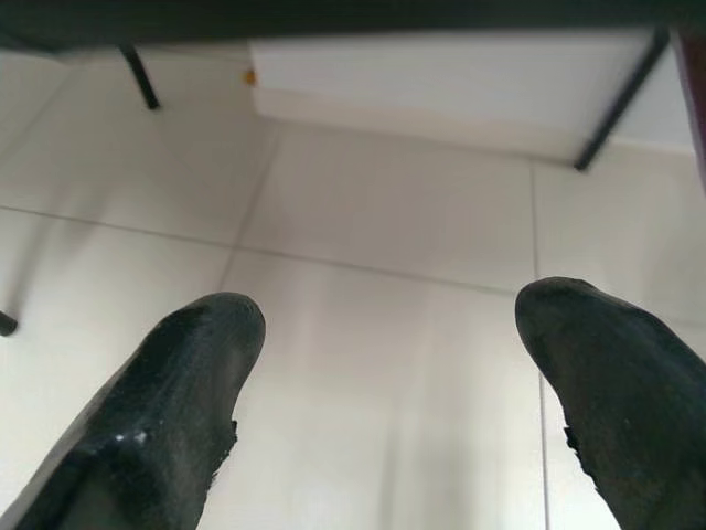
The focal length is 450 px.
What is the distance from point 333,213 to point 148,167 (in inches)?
15.78

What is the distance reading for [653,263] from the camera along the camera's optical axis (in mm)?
818

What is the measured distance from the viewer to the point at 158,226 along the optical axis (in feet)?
2.762

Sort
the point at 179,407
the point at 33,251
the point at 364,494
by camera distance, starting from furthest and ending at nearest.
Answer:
the point at 33,251, the point at 364,494, the point at 179,407

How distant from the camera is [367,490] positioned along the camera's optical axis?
0.608 m

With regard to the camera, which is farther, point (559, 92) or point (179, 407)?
point (559, 92)

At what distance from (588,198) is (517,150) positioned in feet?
0.571

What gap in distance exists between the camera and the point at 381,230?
2.791 ft

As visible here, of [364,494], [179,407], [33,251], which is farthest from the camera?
[33,251]

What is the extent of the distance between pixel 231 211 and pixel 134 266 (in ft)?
0.661

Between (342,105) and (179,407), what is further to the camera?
(342,105)

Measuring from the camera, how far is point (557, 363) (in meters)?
0.086

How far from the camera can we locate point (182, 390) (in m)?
0.063

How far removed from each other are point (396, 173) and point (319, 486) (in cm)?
59.9

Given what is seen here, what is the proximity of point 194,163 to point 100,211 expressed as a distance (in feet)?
0.663

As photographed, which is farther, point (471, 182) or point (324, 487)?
point (471, 182)

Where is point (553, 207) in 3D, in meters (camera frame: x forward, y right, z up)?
(0.886, 0.411, 0.100)

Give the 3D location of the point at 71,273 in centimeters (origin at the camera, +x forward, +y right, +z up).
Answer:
(79.3, -49.6, -3.0)

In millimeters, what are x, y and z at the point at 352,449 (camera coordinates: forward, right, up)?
(637, 5, -278)

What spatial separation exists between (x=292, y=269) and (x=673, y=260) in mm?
712

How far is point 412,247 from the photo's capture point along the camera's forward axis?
2.730ft

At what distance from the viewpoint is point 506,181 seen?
0.925m

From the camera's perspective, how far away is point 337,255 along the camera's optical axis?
82.5cm
